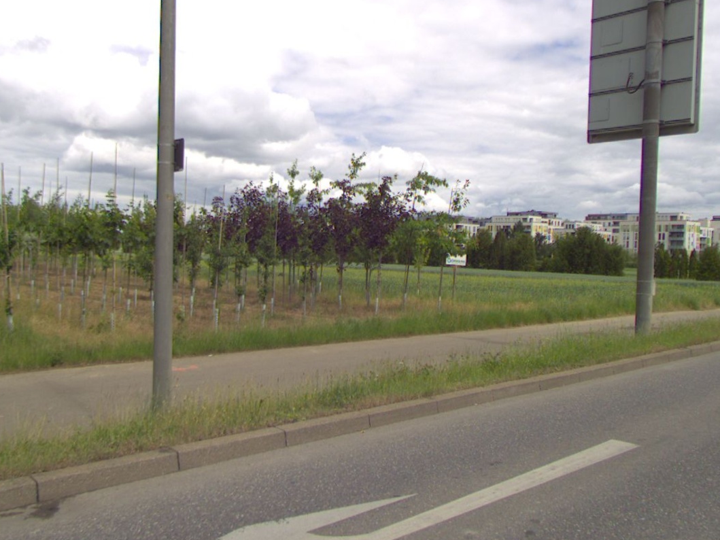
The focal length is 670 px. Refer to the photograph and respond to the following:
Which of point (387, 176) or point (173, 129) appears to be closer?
point (173, 129)

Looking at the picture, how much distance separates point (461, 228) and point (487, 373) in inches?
694

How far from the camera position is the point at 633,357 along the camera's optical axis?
1033 centimetres

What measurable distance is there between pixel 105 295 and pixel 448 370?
84.0 feet

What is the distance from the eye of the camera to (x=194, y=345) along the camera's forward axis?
530 inches

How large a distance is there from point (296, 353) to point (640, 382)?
6770 millimetres

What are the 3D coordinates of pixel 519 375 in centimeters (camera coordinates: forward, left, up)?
(838, -188, -122)

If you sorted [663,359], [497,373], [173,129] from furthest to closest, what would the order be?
[663,359] > [497,373] > [173,129]

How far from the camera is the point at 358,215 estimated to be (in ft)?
80.2

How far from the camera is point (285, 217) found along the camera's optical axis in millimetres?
28013

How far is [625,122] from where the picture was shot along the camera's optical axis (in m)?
15.0

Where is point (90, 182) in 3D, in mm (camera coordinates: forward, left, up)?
(17214, 7166, 2234)

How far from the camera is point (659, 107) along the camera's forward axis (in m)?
14.2

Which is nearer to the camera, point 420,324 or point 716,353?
point 716,353

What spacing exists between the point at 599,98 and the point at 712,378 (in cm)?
775

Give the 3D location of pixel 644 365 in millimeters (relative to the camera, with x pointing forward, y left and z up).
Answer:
(10352, -4100, -1334)

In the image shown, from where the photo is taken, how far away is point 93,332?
595 inches

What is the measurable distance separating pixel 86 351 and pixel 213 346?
2.72 meters

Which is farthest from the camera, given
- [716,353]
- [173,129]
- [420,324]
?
[420,324]

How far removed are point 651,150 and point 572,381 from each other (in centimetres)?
735

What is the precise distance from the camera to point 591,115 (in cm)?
1542

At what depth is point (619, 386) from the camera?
28.4 feet

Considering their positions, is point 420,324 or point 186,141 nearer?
point 186,141
